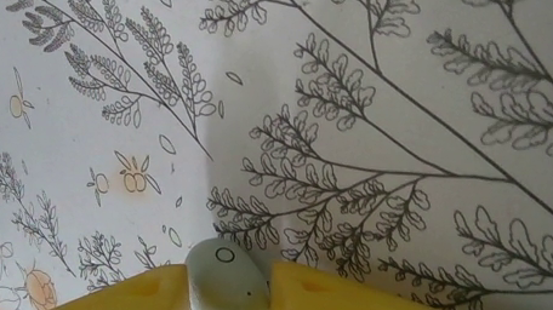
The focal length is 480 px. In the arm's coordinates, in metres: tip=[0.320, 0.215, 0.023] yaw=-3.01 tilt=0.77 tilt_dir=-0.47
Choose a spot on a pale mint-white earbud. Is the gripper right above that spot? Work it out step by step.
Pale mint-white earbud: at (227, 285)
Where the gripper would land: (246, 277)
Error right in the image ≈ -0.004 m
Error up in the image ≈ -0.002 m
Image right, in the arm's axes = (cos(yaw), sin(yaw)) = (cos(-3.01), sin(-3.01)) = (-0.991, -0.131)
Image up, in the arm's axes = (-sin(yaw), cos(yaw)) = (0.131, -0.991)
Move = error right * image right + error up * image up = -0.004 * (-0.991, -0.131) + (-0.002) * (0.131, -0.991) = (0.004, 0.003) m
Target = tip + move = (0.320, 0.215) + (0.004, 0.003) = (0.324, 0.218) m
Distance to move = sqrt(0.004^2 + 0.003^2) = 0.005 m
Lined up (within 0.02 m)? 0.005 < 0.02, so yes
